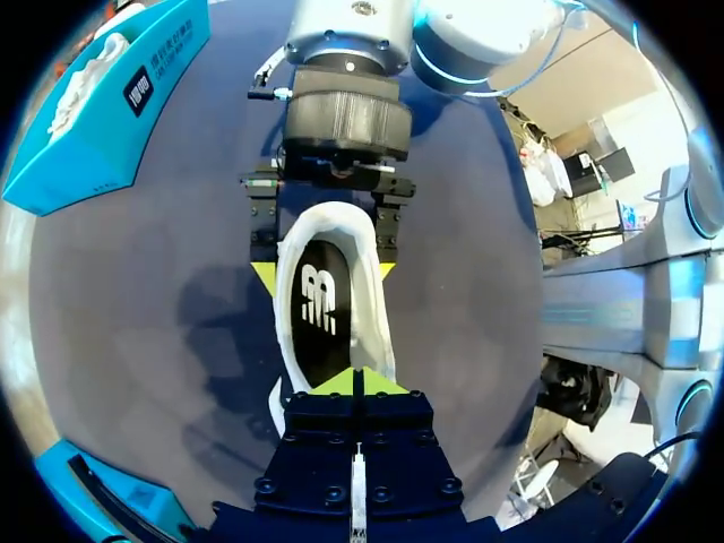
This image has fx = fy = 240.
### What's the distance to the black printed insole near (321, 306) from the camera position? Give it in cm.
19.9

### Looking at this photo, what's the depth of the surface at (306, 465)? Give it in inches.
2.1

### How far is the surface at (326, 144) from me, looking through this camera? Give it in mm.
89

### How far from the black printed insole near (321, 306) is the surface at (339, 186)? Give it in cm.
9.8

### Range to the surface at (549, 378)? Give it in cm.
130.5

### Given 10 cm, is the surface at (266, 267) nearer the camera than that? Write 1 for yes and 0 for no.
0

